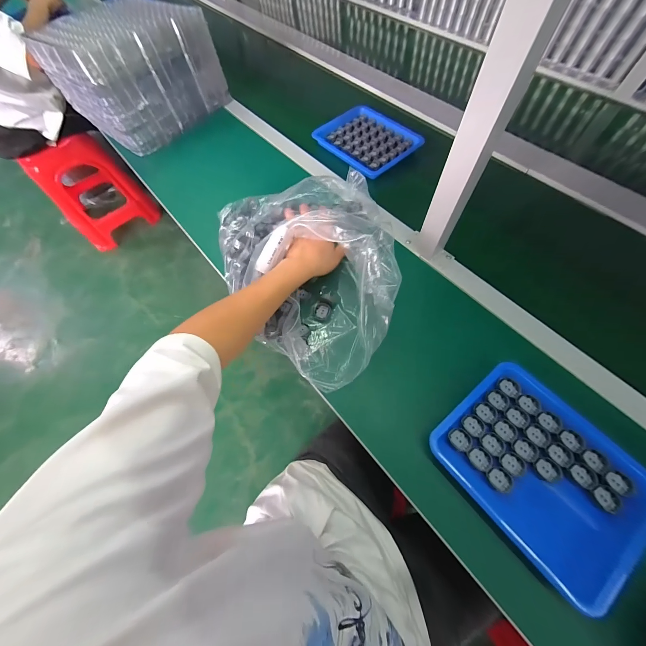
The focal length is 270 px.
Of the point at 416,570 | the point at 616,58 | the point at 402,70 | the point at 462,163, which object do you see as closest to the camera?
the point at 462,163

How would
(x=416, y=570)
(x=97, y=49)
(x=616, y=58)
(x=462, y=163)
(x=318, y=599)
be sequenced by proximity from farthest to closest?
(x=616, y=58)
(x=97, y=49)
(x=416, y=570)
(x=462, y=163)
(x=318, y=599)

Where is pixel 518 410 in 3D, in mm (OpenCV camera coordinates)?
(263, 117, 365)

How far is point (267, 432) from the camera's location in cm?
101.6

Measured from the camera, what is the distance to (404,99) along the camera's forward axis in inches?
42.29

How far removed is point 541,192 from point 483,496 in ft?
2.388

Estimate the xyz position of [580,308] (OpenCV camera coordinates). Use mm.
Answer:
(536, -31, 564)

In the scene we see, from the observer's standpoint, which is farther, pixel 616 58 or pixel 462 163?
pixel 616 58

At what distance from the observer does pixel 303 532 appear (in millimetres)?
344

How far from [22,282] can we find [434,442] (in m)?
1.945

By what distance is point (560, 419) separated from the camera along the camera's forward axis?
352 millimetres

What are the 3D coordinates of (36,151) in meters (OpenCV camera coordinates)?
(-1.083, -0.650, 1.026)

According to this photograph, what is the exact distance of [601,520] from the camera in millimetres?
307

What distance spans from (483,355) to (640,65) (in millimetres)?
787

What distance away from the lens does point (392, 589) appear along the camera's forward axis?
367 mm

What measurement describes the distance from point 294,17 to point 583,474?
1.768 m

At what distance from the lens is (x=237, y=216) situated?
20.50 inches

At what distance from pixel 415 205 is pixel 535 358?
0.347 m

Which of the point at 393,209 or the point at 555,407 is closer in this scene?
the point at 555,407

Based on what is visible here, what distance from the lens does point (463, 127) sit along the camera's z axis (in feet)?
1.020

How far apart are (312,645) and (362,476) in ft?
0.924

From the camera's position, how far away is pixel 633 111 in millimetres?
663
